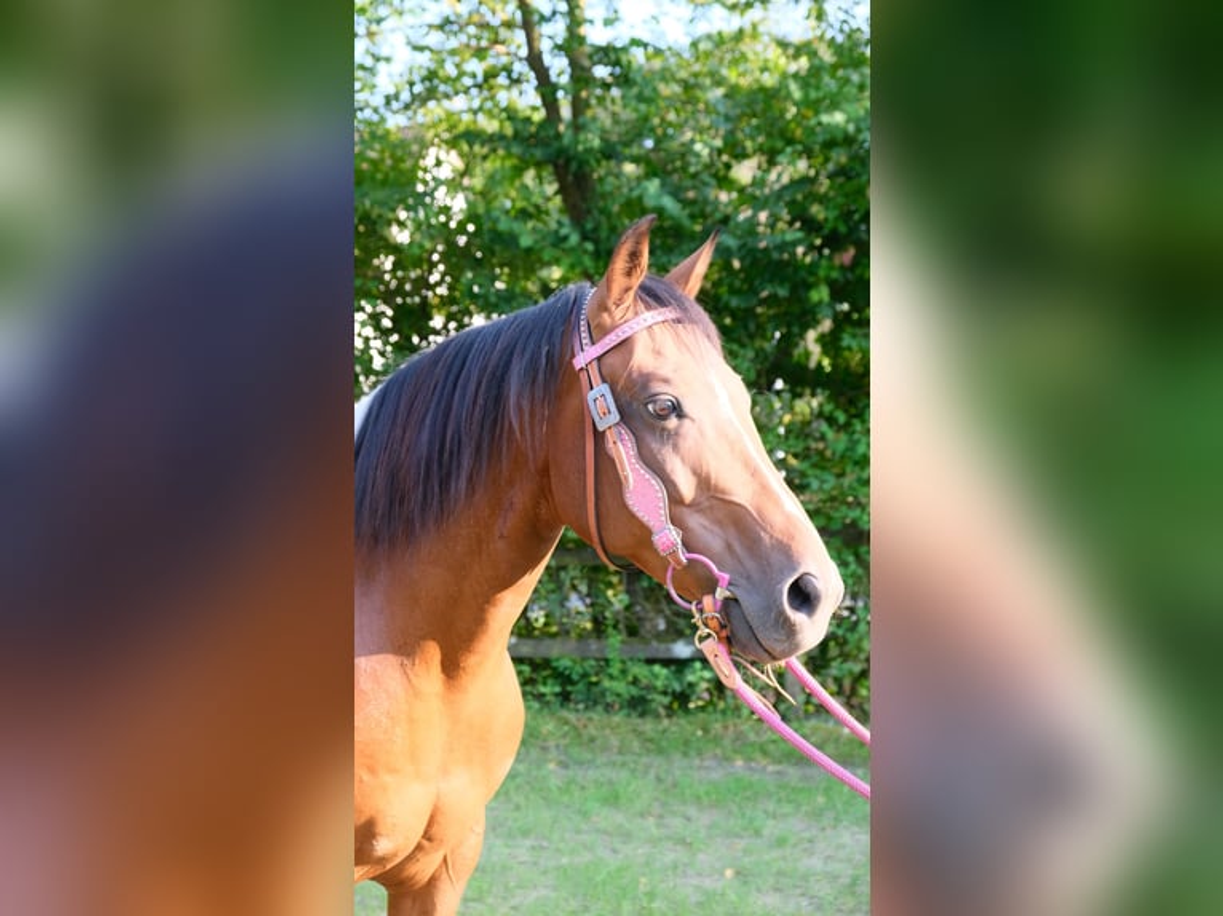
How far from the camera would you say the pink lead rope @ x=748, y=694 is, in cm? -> 232 cm
